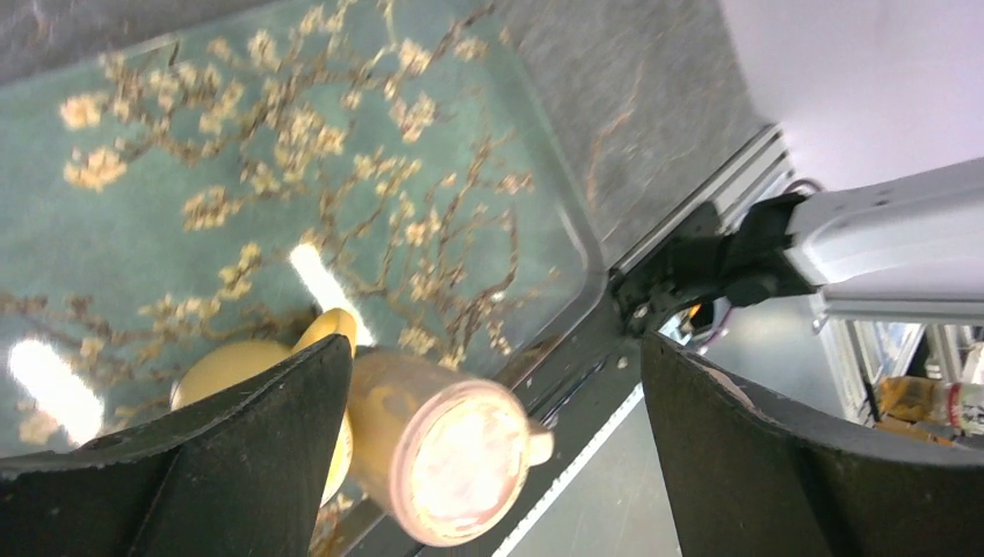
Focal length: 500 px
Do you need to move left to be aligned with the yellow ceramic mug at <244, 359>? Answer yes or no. yes
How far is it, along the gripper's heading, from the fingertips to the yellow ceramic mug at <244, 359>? 5.4 centimeters
